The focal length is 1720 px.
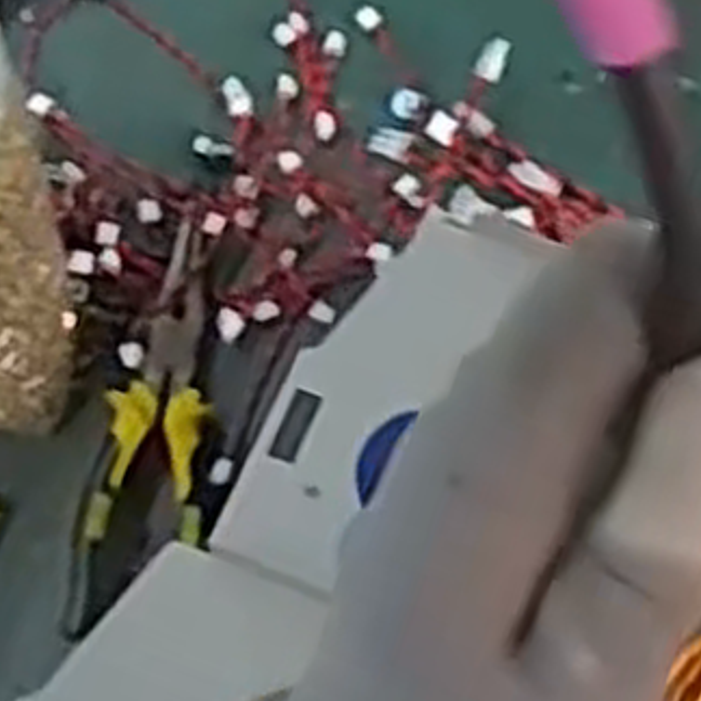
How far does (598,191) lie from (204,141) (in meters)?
0.190

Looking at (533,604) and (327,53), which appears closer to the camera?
(533,604)

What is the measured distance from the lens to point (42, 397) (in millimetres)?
755

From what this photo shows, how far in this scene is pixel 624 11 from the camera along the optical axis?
232 mm

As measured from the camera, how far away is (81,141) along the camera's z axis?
0.810 meters

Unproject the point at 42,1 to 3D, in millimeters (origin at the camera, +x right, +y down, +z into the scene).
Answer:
(-152, -172, 840)

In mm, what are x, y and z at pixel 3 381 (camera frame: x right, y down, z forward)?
(-147, 13, 736)

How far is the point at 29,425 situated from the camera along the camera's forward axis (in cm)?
75.9

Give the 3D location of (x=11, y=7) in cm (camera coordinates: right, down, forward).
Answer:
(-16.7, -16.9, 83.9)

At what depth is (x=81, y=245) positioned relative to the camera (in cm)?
79.0

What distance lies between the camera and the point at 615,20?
0.760 feet

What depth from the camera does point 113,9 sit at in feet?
2.769

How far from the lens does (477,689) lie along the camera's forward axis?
26.3cm

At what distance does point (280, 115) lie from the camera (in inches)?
32.46

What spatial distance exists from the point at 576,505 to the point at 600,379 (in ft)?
0.066

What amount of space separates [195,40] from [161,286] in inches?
5.31

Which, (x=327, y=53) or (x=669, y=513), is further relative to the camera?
(x=327, y=53)

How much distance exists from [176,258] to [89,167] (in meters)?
0.062

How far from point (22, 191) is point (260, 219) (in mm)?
129

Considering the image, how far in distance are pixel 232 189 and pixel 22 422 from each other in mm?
148
